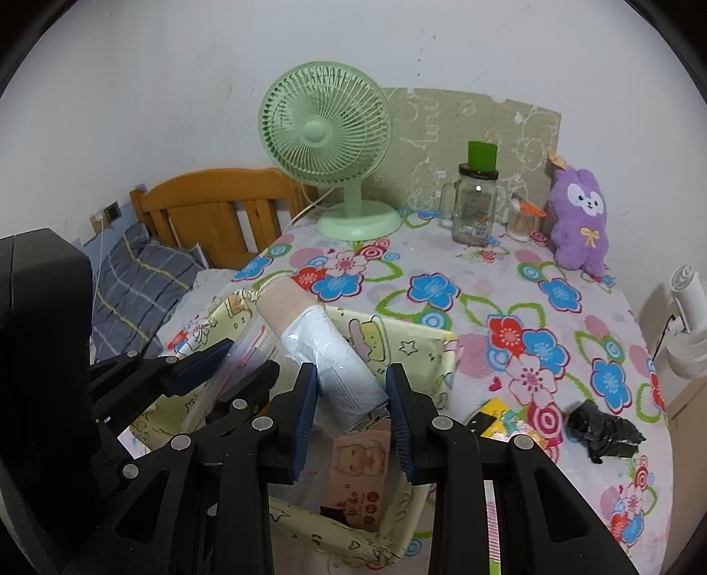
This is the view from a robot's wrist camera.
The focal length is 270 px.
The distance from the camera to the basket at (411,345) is 19.3 centimetres.
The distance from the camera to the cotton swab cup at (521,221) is 43.9 centimetres.
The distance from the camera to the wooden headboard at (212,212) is 78.3 centimetres.
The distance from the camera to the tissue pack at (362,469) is 16.4 centimetres.
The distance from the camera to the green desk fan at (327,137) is 33.9 centimetres.
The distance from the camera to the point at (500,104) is 36.9 centimetres.
